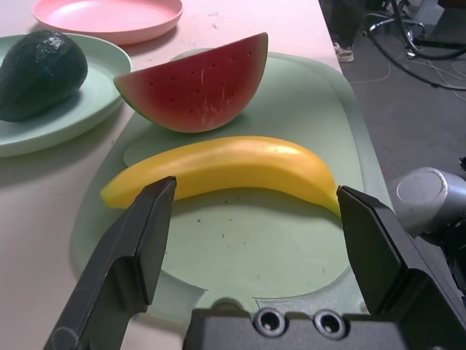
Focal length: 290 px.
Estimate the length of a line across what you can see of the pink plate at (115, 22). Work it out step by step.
True span ≈ 16.9 cm
Edges: (39, 22), (177, 22)
Apparent span = 177 - 39 = 138 px
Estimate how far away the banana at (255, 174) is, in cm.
18.8
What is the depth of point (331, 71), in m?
0.341
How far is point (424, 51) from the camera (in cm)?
212.7
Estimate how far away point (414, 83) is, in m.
1.832
